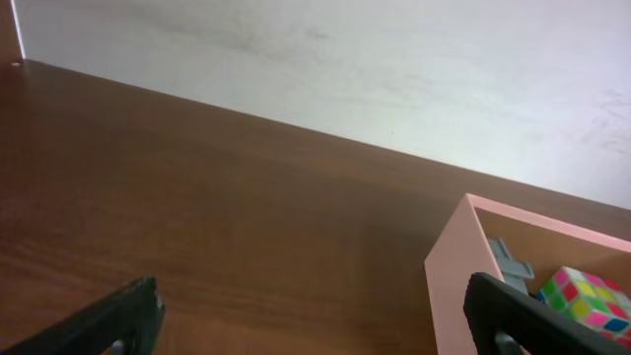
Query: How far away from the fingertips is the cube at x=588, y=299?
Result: 315 mm.
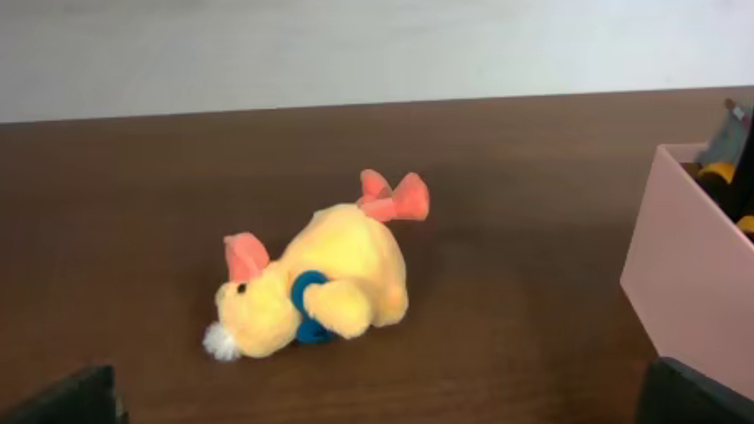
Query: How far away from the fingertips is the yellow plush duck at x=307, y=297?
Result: 207 mm.
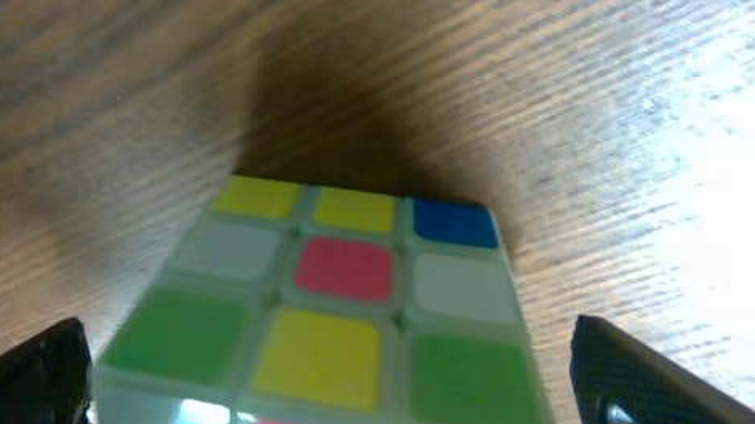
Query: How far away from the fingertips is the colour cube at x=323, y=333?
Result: 26 mm.
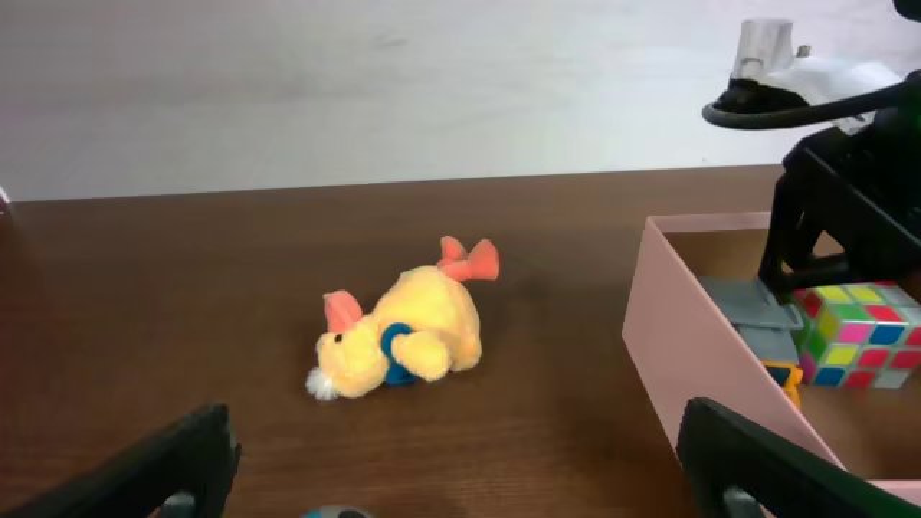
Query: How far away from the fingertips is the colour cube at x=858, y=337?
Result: 314 mm.
